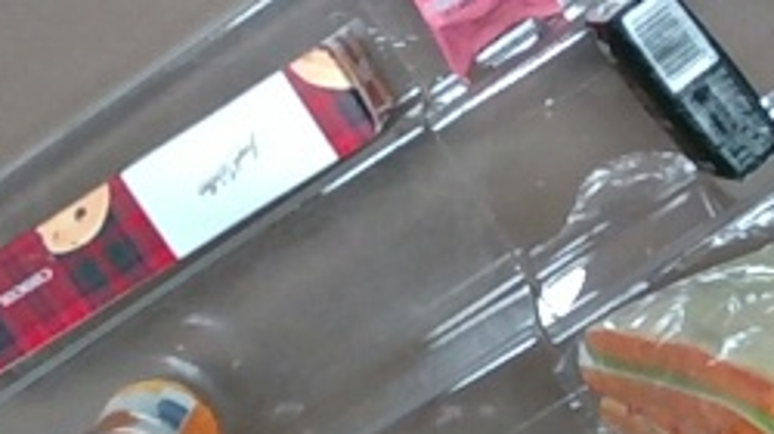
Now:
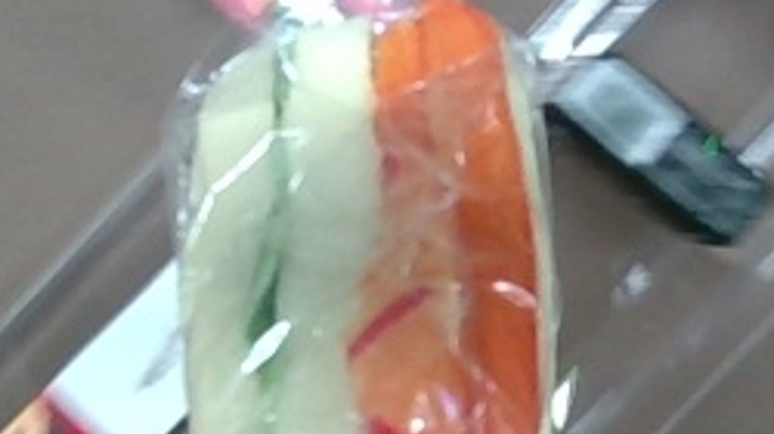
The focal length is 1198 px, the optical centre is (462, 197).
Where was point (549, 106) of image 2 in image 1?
[606, 25]
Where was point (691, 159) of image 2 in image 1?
[721, 97]
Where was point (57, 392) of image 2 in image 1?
[123, 182]
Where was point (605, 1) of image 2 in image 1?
out of view
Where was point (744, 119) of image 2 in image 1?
out of view
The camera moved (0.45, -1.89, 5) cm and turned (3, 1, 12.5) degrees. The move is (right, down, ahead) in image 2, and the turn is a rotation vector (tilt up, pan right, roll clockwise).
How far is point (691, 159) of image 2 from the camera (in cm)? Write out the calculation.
In image 1: (721, 97)
Lens distortion: small
Without the rotation = (721, 97) rotated by (-3, -1, -12.5) degrees = (678, 109)
Disparity in y = 109 - 159 = -50 px
Pixels from centre = 109 - 197 = -88 px
Depth = (focal length * move down - pixels from centre * move ahead) / disparity = (1198 * (-1.89) - (-88) * 5) / (-50) = (-2264.22 - (-440)) / (-50) = -1824.22 / (-50) = 36.5 cm
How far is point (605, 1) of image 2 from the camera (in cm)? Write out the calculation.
In image 1: out of view, so can't triangulate
Depth by eye: about 49.4 cm
